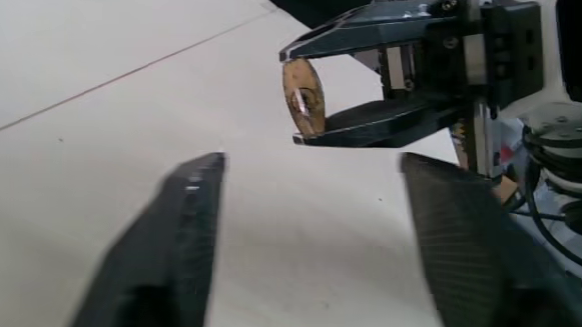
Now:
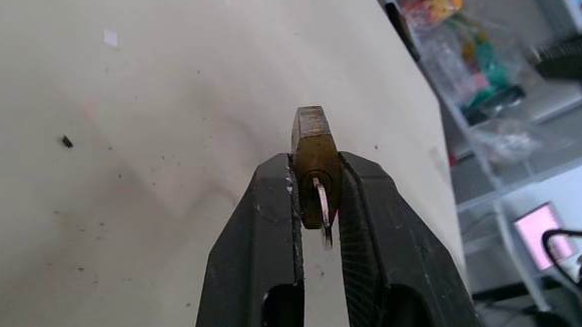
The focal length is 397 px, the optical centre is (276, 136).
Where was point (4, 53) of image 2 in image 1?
[108, 236]
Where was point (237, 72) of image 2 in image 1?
[234, 187]
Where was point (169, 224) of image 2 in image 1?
[211, 294]
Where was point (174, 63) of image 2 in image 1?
hidden
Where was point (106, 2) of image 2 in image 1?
[145, 183]
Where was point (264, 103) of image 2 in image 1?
[258, 199]
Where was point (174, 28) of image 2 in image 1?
hidden
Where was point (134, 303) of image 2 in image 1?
out of view
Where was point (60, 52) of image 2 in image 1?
hidden
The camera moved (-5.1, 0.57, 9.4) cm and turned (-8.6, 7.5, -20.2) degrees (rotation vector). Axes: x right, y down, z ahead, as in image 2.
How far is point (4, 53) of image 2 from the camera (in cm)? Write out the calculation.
Match in image 1: (108, 236)
Lens distortion: small
Without the rotation = (108, 236) rotated by (8.6, -7.5, 20.2) degrees = (31, 104)
Shift in y = 104 - 53 = 51 px
Pixels from centre = 104 - 136 = -32 px
Depth = (focal length × move down - pixels from centre × move ahead) / shift = (397 × 0.57 - (-32) × 9.4) / 51 = (226.29 - (-300.8)) / 51 = 527.09 / 51 = 10.3 cm
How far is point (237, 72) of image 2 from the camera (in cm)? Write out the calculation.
Match in image 1: (234, 187)
Lens distortion: small
Without the rotation = (234, 187) rotated by (8.6, -7.5, 20.2) degrees = (177, 102)
Shift in x = 177 - 237 = -60 px
Pixels from centre = 177 - 276 = -99 px
Depth = (focal length × move right - pixels from centre × move ahead) / shift = (397 × (-5.1) - (-99) × 9.4) / (-60) = (-2024.7 - (-930.6)) / (-60) = -1094.1 / (-60) = 18.2 cm
